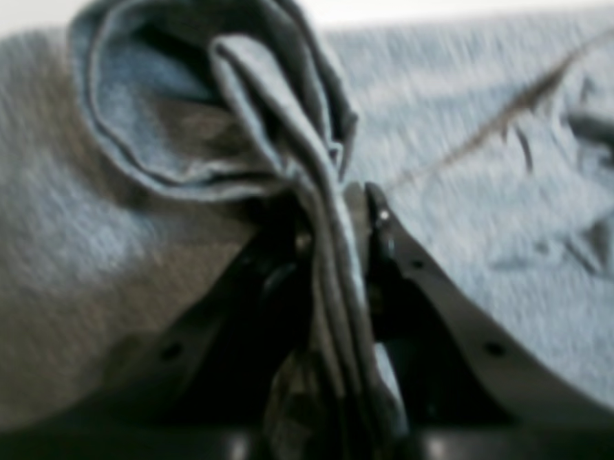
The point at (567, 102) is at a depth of 140 mm.
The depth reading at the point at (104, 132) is 113 mm.
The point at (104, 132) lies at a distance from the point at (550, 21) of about 173 mm.
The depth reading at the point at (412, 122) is 138 mm.
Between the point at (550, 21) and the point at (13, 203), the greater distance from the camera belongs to the point at (550, 21).
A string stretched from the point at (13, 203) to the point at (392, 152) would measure 125 mm.
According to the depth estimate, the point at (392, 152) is 137 mm from the camera.
